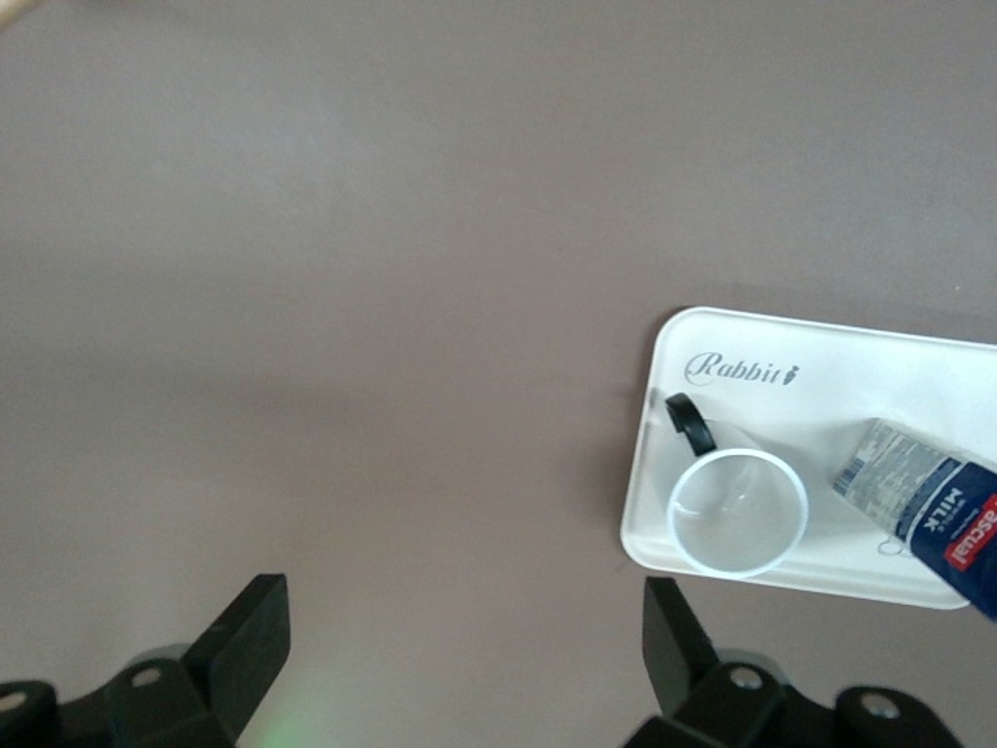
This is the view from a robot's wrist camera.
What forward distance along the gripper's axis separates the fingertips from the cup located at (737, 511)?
About 32.6 centimetres
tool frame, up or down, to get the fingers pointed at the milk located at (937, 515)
Down
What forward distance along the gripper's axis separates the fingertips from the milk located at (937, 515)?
About 20.5 centimetres
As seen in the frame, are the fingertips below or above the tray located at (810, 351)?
Below
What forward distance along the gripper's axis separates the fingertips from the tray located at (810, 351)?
About 31.3 centimetres
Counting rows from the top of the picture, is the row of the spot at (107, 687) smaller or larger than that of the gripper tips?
Larger
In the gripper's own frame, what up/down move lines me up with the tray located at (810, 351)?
Up: 5.8 centimetres
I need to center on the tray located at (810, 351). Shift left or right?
Right
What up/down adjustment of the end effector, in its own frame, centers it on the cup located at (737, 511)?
Down: 7.5 centimetres
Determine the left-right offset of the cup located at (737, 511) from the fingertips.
Right: 20.2 centimetres
